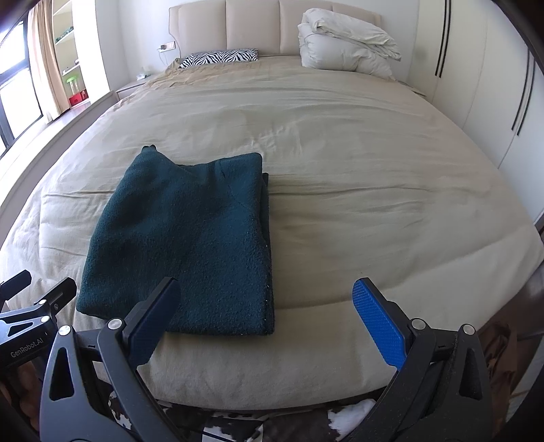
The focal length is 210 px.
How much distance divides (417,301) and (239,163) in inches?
11.95

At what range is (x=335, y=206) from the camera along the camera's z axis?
0.29m

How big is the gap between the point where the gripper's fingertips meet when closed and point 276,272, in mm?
98

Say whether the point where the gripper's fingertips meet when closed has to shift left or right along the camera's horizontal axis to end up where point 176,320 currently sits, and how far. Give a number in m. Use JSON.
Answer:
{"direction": "left", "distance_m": 0.081}

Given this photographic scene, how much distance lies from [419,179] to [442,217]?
99 millimetres

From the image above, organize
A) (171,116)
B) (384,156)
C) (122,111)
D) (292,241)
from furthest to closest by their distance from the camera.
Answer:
(122,111) → (171,116) → (384,156) → (292,241)

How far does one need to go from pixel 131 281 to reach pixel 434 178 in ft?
1.82

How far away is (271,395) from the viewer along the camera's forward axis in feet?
0.46

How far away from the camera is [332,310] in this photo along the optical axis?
0.19 meters

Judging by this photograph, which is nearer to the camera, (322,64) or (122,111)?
(122,111)

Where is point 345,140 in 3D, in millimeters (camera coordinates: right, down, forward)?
(175, -166, 411)

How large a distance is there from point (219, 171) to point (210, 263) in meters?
0.14

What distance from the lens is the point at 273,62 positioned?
3.753 feet

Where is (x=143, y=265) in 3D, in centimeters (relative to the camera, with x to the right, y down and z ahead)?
(-12.6, 5.0, 18.8)

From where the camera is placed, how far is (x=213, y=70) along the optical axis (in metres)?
1.00

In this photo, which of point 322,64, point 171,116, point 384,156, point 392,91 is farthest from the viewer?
point 322,64

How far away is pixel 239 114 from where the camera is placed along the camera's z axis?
1.613 ft

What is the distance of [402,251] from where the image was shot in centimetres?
23.6

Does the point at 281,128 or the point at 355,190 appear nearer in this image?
the point at 355,190

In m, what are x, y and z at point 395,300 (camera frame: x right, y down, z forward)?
(0.152, 0.098, 0.195)

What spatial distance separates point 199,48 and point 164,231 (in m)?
1.93

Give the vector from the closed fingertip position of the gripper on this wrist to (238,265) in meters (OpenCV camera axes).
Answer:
(-0.026, 0.008, 0.058)

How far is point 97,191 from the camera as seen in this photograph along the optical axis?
308mm

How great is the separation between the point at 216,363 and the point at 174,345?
4.7cm

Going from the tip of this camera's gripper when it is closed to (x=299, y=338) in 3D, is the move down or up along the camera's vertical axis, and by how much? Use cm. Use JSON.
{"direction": "down", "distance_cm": 8.1}

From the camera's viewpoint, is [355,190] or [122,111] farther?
[122,111]

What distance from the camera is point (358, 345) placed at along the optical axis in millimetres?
168
